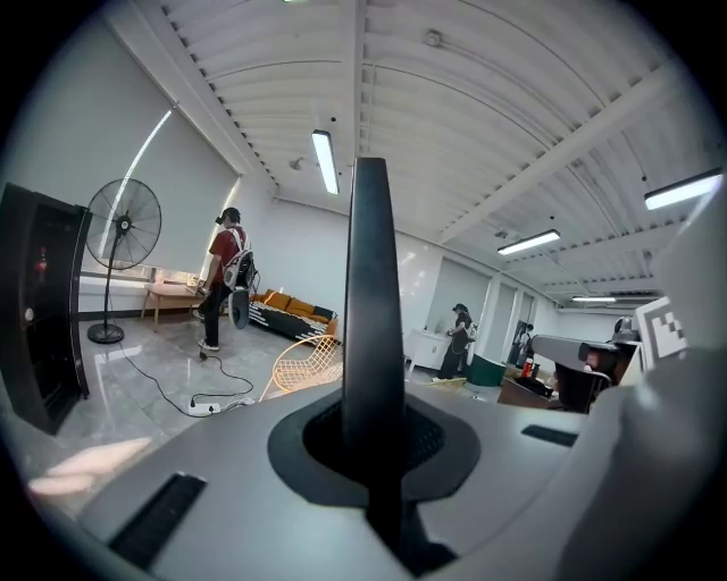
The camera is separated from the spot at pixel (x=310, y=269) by 3517 millimetres.
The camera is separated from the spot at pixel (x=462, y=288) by 3681 millimetres.
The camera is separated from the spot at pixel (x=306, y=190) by 3267 millimetres.
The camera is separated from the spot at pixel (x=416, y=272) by 3590 millimetres.
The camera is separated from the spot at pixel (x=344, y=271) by 3541 millimetres.
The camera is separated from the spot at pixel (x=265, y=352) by 2067 millimetres.
